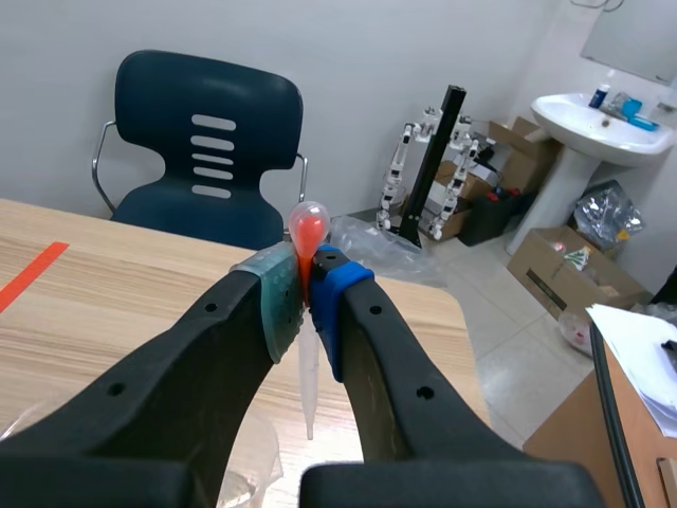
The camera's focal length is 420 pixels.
The depth at the red bulb seen at <308, 224> is 0.12 meters.
Checking the point at <187, 141> against the point at <433, 96>, the farther from the camera turns out to be the point at <433, 96>.
How much farther the point at <487, 271> is than the point at <105, 180> from the camera: 0.79 meters.
The depth of the point at <573, 162> is 1.78 meters.
The camera's distance to the point at <13, 168> comes out to 1.03 meters.
